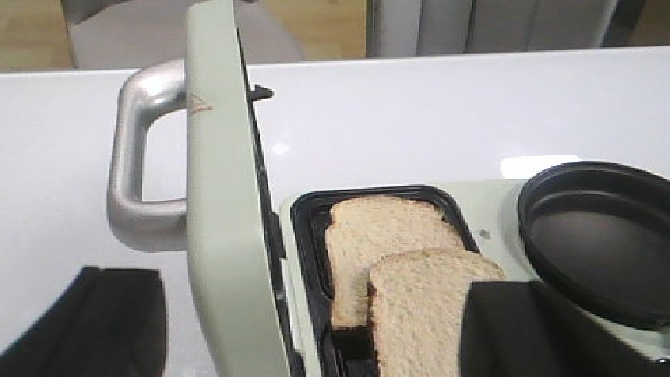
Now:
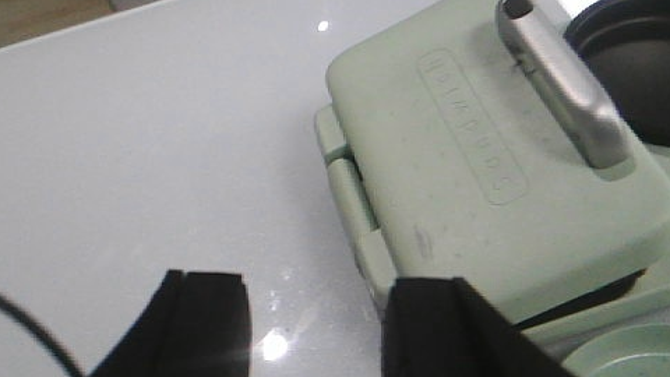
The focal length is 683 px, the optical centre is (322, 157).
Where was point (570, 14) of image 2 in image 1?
[527, 175]
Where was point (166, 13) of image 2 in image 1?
hidden
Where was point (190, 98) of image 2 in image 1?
hidden
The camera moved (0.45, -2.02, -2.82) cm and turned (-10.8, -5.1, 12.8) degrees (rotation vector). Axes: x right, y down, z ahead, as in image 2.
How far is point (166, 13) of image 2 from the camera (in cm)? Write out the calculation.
In image 1: hidden, so can't triangulate
Estimated depth ≈ 80.9 cm
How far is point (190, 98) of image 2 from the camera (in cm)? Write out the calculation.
In image 1: hidden, so can't triangulate
Estimated depth ≈ 70.8 cm
